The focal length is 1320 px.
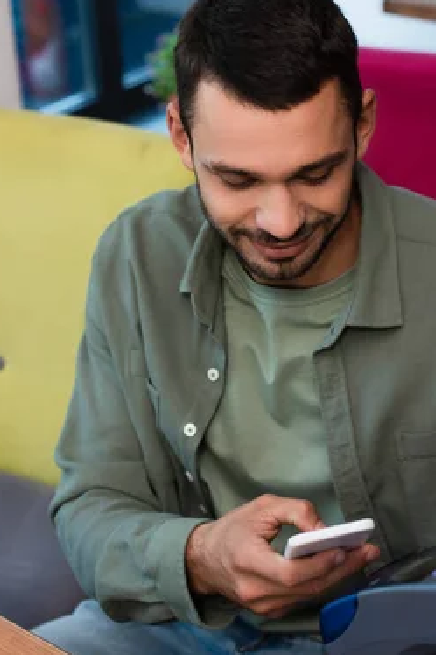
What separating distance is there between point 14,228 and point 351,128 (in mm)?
738

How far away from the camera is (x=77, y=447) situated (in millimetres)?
1490

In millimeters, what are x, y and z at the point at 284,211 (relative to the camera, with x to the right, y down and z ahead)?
(64, -111, 1261)

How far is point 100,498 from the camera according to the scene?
1439mm

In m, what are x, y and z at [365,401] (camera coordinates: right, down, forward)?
(0.15, 0.08, 1.35)

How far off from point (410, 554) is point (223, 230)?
0.37 meters

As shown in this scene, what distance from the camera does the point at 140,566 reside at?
4.41 feet

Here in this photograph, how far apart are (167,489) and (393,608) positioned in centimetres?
44

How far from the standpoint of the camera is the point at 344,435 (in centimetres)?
135

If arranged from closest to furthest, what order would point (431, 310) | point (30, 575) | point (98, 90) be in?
1. point (431, 310)
2. point (30, 575)
3. point (98, 90)

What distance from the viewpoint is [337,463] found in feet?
4.46

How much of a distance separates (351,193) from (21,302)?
2.30ft

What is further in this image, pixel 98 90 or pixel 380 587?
pixel 98 90

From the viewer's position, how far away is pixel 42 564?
5.88ft

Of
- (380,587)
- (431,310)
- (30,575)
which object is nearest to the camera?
(380,587)

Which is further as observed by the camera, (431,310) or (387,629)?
(431,310)

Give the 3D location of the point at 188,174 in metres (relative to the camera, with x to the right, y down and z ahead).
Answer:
(-0.04, -0.20, 1.73)

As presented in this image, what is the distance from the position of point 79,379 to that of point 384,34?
2586 mm

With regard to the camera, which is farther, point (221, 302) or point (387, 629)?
point (221, 302)

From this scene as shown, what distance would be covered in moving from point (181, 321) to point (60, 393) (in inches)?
19.3

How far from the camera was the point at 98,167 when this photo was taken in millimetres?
1805

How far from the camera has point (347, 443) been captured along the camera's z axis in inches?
53.4

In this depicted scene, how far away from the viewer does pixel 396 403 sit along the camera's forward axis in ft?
4.43
